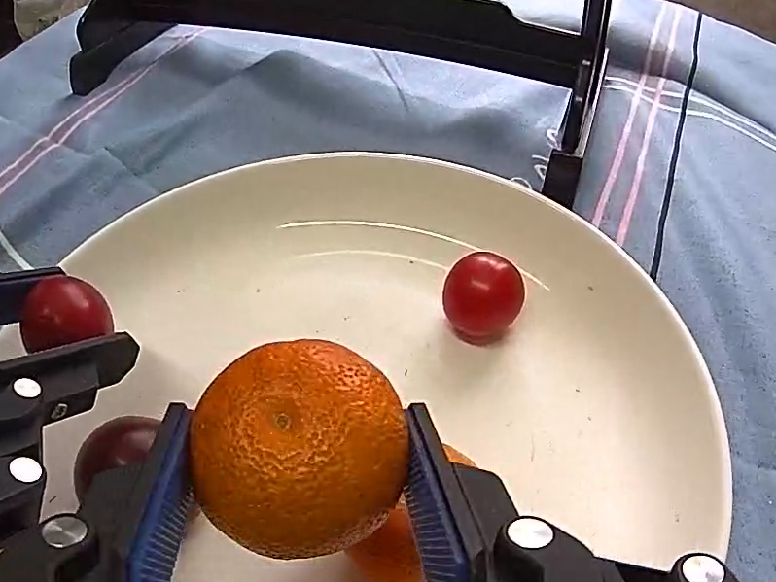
Input: Horizontally, relative to the plate located at x=617, y=441, is the large orange located at x=300, y=447 left or right in the picture?
Output: left
Input: Against the large orange located at x=300, y=447, is the plate located at x=617, y=441 nearer to or farther from the camera? Reply closer or farther.
Output: farther
Input: Is the width of the large orange located at x=300, y=447 over 1.7 cm? (Y/N)
Output: Y.
